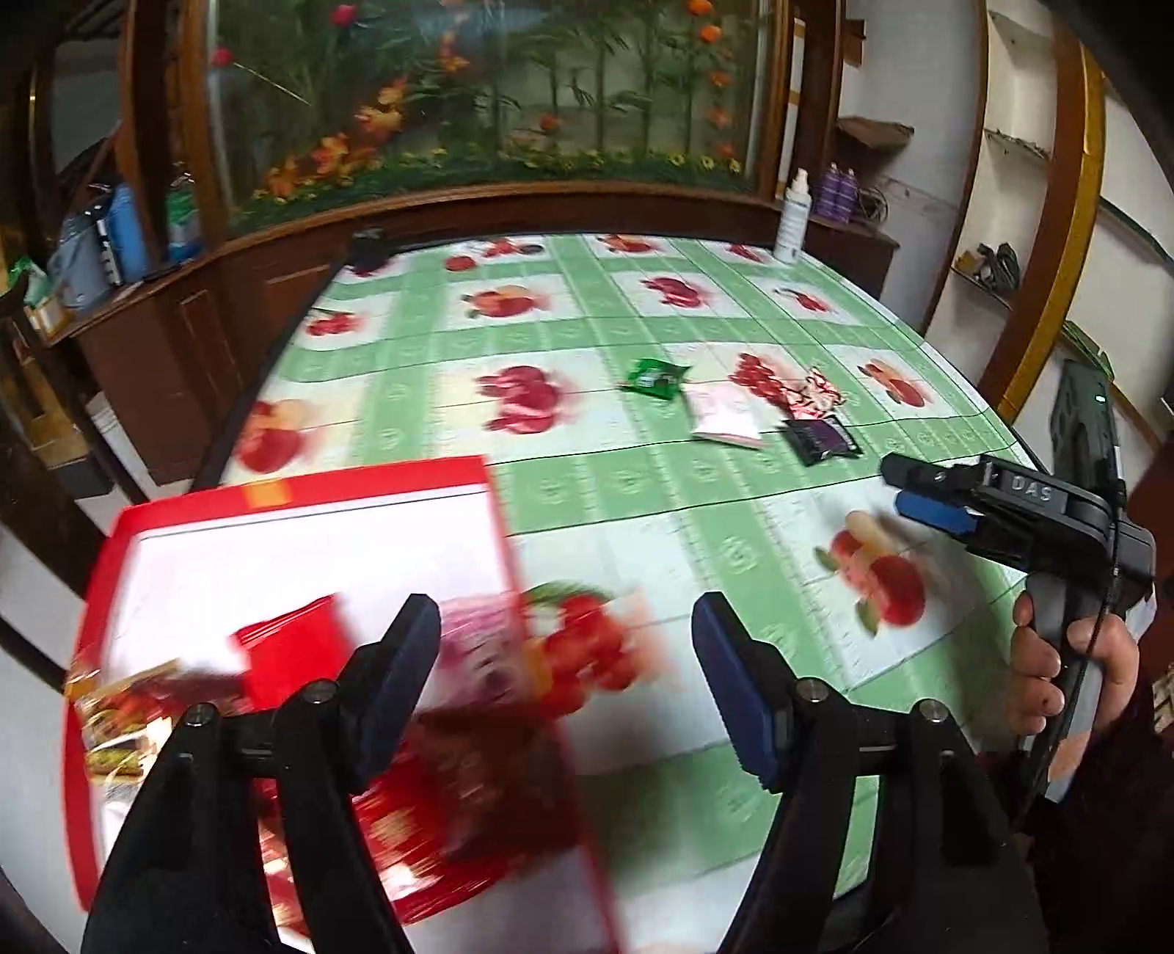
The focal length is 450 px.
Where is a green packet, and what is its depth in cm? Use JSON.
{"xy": [654, 379], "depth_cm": 33.2}
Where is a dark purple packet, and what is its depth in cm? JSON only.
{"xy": [822, 439], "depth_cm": 29.4}
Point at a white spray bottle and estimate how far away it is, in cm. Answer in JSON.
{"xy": [793, 217], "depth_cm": 58.7}
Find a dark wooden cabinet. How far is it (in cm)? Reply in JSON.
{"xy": [221, 309], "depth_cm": 102.9}
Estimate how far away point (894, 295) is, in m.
1.335
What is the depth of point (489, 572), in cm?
22.5
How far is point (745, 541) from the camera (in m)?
0.248
